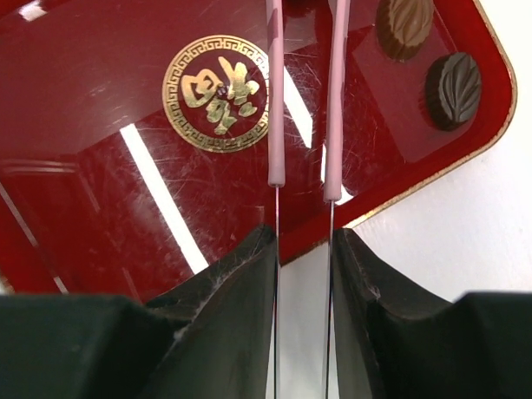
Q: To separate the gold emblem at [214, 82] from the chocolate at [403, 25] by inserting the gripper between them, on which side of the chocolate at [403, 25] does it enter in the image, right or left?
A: Left.
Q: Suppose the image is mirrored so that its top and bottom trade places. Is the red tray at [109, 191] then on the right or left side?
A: Left.
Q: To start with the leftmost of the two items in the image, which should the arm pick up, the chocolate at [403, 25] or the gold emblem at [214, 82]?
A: The gold emblem.
